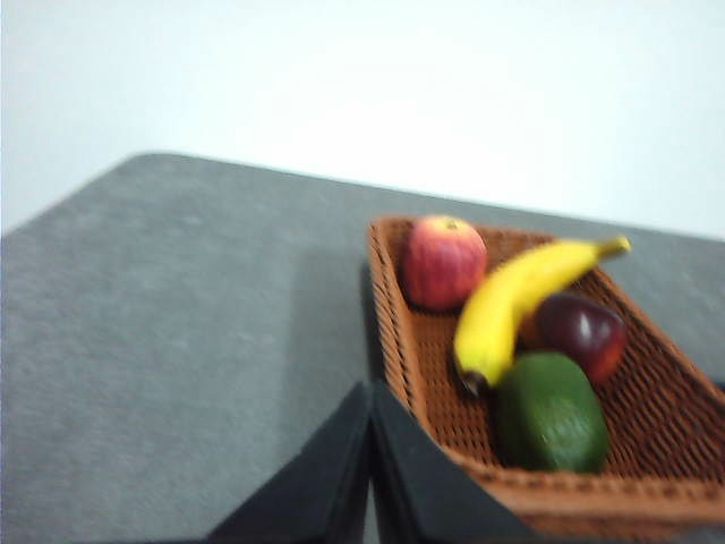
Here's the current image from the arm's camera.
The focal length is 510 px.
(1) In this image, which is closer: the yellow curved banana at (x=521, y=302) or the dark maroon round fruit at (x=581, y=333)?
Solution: The dark maroon round fruit is the nearer one.
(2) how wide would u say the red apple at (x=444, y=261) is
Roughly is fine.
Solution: Maybe 7 centimeters.
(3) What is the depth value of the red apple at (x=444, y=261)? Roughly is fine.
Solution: I'd say 40 centimeters.
